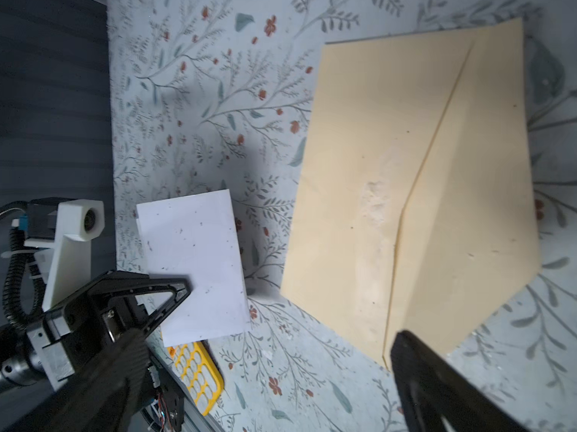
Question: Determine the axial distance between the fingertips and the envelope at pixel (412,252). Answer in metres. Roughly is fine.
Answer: 0.08 m in the pointing direction.

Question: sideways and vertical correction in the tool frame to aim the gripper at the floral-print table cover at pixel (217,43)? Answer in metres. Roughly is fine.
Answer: Go 0.06 m left and 0.11 m up.

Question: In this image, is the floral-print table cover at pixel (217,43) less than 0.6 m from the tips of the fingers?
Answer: Yes.

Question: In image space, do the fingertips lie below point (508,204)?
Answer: Yes.

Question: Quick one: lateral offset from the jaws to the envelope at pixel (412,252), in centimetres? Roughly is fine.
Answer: It's 10 cm right.

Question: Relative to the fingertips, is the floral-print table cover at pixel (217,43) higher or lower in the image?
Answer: The floral-print table cover at pixel (217,43) is higher in the image.

